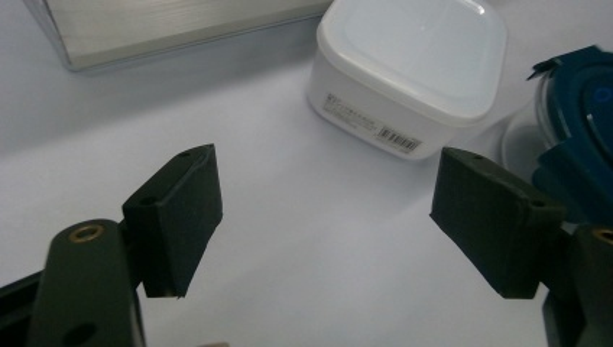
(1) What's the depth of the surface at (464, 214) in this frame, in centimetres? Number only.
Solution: 9.3
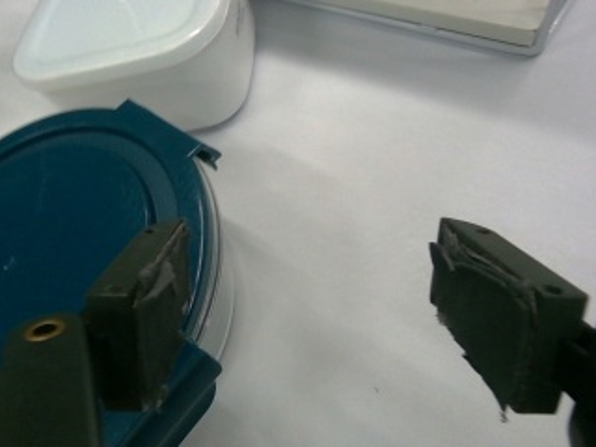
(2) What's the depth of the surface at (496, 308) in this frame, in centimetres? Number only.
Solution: 7.8
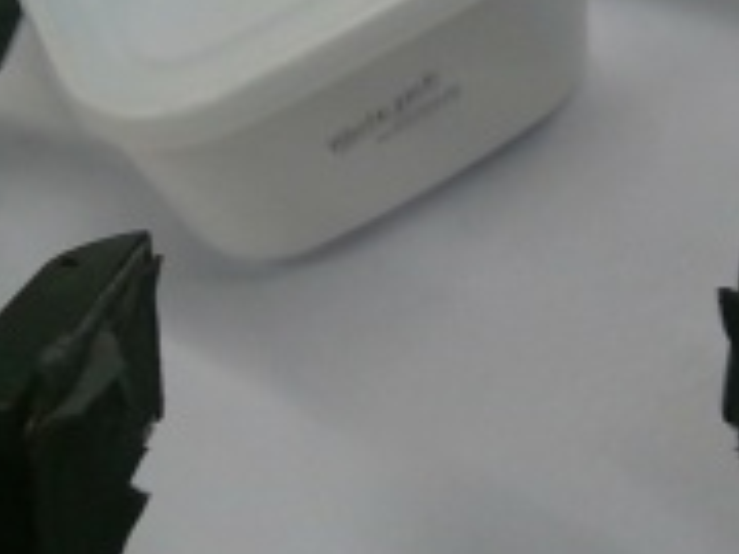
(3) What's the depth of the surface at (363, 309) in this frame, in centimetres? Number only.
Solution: 19.9
